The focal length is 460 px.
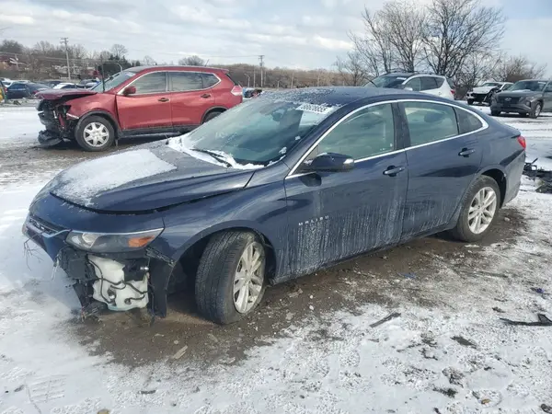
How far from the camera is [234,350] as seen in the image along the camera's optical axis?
9.67 ft

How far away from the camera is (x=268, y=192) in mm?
3166

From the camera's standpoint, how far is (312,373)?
108 inches

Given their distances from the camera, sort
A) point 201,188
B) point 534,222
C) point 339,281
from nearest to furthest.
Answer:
point 201,188, point 339,281, point 534,222

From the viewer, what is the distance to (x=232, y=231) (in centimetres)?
306

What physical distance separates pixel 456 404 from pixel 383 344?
24.5 inches

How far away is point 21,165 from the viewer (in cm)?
802

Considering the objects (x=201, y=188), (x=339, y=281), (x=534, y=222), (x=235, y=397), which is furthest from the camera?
(x=534, y=222)

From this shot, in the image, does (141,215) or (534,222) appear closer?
(141,215)

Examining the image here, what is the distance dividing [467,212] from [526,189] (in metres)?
3.08

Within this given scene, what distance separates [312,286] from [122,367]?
1.65 meters

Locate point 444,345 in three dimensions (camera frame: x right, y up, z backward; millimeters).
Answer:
(1105, -907, -3043)

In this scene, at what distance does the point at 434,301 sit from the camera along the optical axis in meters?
3.64

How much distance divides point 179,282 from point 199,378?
678 mm

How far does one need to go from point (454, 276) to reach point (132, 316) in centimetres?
273

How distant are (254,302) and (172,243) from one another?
2.80 ft

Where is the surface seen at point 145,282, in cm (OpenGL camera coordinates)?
(-81, -47, -289)

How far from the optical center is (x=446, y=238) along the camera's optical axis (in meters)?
4.93

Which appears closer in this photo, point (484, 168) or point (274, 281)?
point (274, 281)

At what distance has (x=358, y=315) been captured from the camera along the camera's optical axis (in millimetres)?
3410

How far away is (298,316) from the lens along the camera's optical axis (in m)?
3.38

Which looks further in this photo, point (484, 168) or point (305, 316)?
point (484, 168)

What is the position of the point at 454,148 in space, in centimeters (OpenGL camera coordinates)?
(166, 55, -434)
